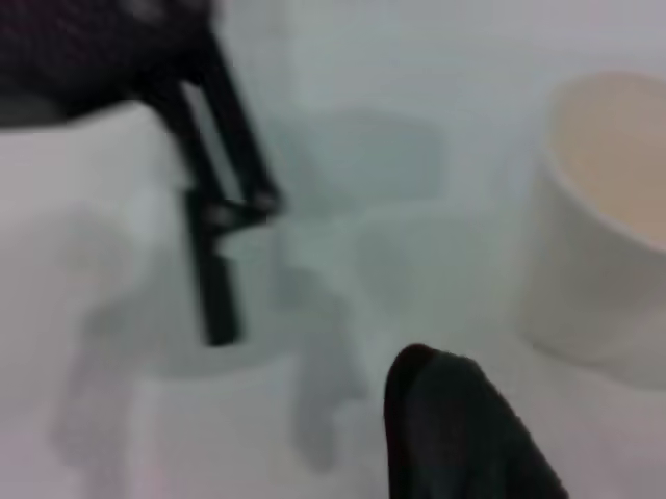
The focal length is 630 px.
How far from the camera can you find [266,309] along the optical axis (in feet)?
0.805

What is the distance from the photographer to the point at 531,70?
1.127 ft

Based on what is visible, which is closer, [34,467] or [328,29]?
[34,467]

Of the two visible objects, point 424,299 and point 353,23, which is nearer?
point 424,299

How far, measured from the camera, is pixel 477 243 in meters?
0.272

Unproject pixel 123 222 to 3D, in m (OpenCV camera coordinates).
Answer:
(-0.089, -0.012, 0.261)

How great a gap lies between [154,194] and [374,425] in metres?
0.134

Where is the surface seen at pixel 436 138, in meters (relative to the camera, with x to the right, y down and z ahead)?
(0.047, -0.055, 0.306)

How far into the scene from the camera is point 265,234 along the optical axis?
10.42 inches

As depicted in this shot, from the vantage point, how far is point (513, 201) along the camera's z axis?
287 millimetres

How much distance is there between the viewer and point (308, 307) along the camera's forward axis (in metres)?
0.248

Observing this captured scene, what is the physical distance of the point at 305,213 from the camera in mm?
273

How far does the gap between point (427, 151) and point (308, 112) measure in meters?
0.061

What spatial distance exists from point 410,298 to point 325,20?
0.177 meters

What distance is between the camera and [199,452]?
8.32 inches

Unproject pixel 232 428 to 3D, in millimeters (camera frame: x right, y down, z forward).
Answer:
(-37, 61, 218)

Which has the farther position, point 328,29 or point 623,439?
point 328,29

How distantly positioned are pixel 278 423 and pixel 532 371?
0.098m

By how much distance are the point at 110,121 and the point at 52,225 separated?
6.1 centimetres

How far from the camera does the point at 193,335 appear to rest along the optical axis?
236 mm

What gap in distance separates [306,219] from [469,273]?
0.073 metres
